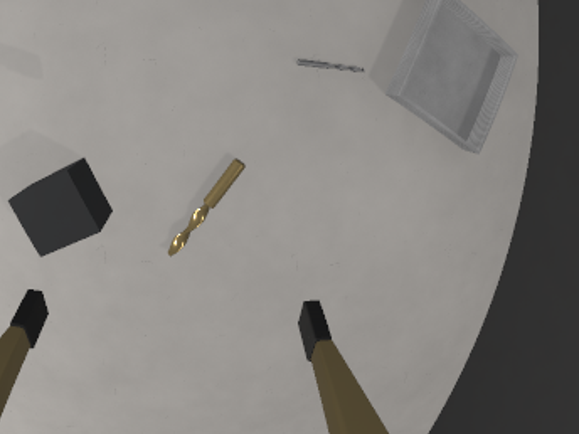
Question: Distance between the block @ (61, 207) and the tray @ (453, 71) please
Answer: 13.4 inches

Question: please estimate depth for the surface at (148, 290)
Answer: 12.4 inches

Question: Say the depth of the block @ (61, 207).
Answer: 9.0 inches

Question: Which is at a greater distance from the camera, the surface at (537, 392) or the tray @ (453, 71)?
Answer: The surface at (537, 392)

